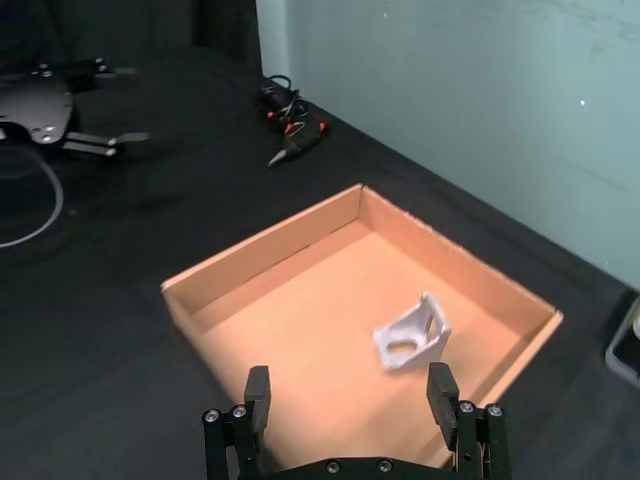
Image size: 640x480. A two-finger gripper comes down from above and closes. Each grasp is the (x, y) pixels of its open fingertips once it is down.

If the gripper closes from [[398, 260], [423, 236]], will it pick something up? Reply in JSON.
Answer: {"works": true}

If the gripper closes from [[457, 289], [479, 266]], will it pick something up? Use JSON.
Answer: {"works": false, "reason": "off_balance"}

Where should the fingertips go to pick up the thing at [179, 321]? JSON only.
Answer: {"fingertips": [[462, 366], [530, 426]]}

